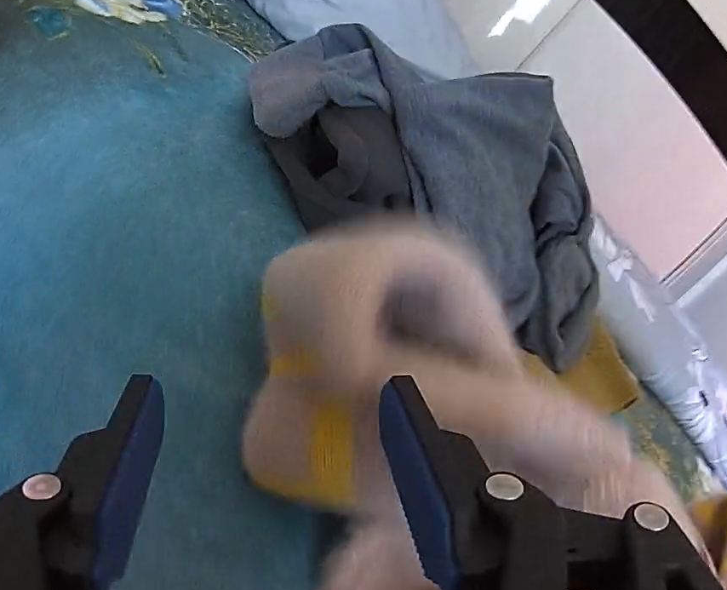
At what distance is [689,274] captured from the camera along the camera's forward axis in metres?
1.862

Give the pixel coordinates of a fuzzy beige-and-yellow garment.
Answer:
(354,350)

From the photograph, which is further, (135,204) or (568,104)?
(568,104)

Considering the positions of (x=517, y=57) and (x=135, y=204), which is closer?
(x=135, y=204)

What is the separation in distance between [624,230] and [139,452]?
2.047 metres

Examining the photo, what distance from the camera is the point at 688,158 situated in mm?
1642

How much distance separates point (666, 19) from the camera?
1.428 meters

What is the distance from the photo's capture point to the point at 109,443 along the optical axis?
84mm

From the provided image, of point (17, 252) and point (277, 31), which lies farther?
point (277, 31)

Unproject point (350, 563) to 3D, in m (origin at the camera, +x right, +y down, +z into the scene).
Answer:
(-0.001, 0.091, 0.162)

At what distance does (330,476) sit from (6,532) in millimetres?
116

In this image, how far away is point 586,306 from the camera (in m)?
0.442

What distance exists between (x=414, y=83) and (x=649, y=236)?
6.148 ft

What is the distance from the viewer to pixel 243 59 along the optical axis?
46.0 centimetres

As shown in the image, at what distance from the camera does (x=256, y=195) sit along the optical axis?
315 millimetres

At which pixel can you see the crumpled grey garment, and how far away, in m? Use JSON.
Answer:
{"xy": [447, 144], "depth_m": 0.278}

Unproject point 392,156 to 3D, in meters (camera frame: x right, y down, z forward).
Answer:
(0.017, -0.078, 0.288)

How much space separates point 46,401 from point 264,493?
0.282 ft

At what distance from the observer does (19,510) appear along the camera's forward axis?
62 mm
